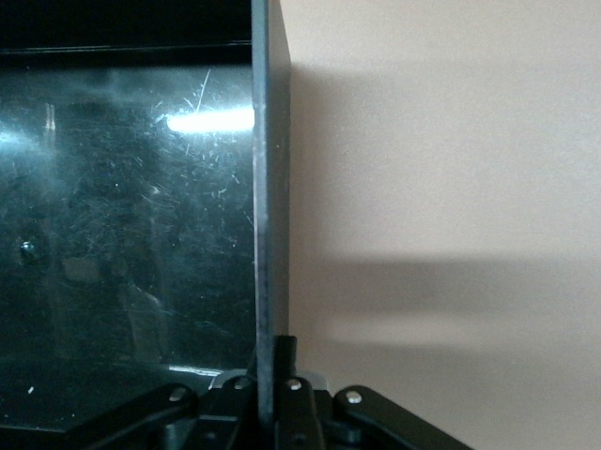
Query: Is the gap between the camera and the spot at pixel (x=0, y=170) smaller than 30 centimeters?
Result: Yes.
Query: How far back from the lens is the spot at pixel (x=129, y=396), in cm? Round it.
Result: Depth: 20 centimeters.
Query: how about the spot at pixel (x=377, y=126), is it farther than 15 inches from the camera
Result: No.
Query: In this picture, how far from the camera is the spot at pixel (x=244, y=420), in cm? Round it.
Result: The depth is 10 centimeters.
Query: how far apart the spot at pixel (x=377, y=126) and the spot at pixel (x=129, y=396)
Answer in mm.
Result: Approximately 204 millimeters.
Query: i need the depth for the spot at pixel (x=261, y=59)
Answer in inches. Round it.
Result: It's roughly 4 inches from the lens.
